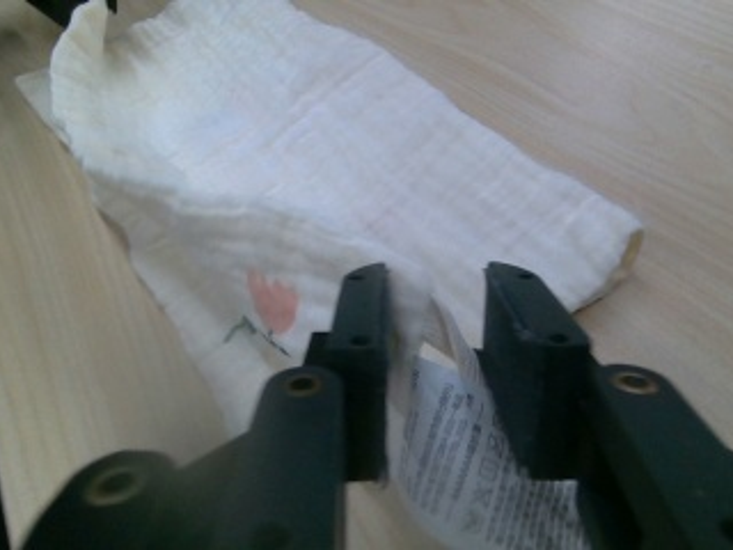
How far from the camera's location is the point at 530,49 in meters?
0.210

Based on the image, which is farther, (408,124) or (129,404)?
(408,124)

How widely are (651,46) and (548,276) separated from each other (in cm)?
12.0

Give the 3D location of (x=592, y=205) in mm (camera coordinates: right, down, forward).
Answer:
(74, -23, 159)

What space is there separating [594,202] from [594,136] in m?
0.032

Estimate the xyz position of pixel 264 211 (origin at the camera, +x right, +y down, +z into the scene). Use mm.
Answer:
(-30, -19, 149)

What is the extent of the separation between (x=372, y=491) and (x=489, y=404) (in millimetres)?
53

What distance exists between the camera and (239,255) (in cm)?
15.0

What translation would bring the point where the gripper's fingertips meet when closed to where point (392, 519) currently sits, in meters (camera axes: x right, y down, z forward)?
(-0.008, 0.052, 0.010)

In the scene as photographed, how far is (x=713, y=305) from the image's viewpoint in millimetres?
132

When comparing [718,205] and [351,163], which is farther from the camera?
[351,163]

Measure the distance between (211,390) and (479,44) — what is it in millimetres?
182

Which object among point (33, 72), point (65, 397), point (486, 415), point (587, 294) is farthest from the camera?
point (33, 72)

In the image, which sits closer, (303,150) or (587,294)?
(587,294)

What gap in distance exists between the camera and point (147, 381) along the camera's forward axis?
6.36 inches

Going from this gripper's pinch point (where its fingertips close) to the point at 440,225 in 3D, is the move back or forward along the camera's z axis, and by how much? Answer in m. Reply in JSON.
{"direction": "forward", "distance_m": 0.057}

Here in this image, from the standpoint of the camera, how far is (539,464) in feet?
0.239

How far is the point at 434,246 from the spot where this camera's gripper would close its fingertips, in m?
0.056

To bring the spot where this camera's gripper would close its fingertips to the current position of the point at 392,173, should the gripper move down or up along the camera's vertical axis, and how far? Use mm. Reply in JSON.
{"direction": "up", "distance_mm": 47}

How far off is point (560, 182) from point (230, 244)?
111 millimetres

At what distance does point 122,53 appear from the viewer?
0.282 meters

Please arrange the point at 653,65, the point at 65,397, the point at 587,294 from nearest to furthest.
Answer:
the point at 587,294
the point at 65,397
the point at 653,65

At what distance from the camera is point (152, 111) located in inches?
9.60

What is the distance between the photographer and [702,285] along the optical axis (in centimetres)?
13.6

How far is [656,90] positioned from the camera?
18.1cm

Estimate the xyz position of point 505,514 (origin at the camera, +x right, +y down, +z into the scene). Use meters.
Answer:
(0.023, 0.040, 0.081)

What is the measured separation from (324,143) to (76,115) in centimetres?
10.5
